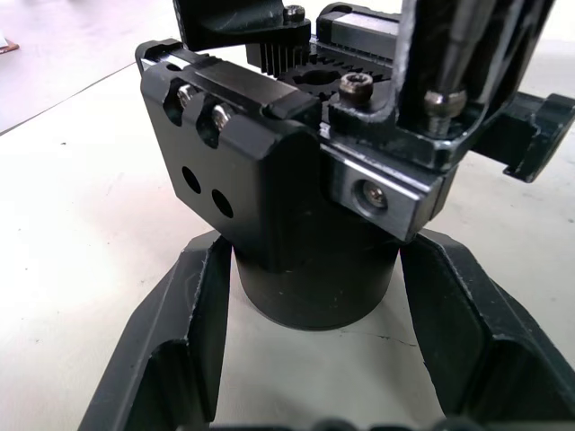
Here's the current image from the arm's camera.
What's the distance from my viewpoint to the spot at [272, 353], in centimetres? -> 9.4 cm
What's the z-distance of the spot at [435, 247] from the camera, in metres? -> 0.075 m
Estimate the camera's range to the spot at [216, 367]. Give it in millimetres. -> 72 mm
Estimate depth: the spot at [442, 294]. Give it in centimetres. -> 6.9 cm
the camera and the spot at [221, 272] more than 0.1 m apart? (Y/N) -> N
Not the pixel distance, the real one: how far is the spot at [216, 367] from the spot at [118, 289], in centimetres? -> 5.5 cm
